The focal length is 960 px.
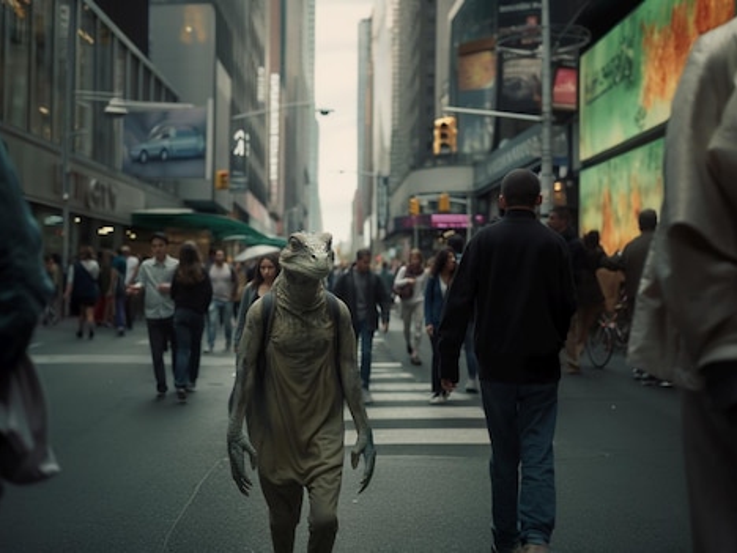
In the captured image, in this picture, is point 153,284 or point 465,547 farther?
point 153,284

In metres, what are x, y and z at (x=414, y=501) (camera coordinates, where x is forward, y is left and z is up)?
(6.04, -0.29, -1.42)

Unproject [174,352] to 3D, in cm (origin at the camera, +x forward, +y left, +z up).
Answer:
(1156, 236, -92)

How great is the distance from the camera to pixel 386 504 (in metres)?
5.99

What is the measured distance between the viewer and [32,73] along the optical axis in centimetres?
2821

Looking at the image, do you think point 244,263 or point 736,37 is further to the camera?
point 244,263

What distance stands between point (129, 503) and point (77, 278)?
46.6ft

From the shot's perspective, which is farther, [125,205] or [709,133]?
[125,205]

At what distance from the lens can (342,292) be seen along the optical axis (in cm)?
1215

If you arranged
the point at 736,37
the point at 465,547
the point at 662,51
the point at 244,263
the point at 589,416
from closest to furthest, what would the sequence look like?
the point at 736,37 < the point at 465,547 < the point at 589,416 < the point at 662,51 < the point at 244,263

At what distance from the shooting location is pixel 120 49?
40.3 meters

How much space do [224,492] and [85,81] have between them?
101 feet

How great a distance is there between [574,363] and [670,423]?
411 cm

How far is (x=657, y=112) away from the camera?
21.4 m

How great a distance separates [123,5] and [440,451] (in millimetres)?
32107

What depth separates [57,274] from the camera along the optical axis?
25.3 metres

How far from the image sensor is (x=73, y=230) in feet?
105

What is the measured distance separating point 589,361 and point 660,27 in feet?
33.6

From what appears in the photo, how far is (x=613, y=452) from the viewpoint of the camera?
7617 millimetres

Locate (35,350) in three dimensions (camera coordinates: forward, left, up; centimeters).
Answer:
(1662, 585, -130)

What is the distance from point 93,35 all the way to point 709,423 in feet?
120

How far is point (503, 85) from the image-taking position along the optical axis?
38723 millimetres

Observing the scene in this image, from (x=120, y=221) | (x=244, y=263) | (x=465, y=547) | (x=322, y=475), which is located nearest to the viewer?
(x=322, y=475)
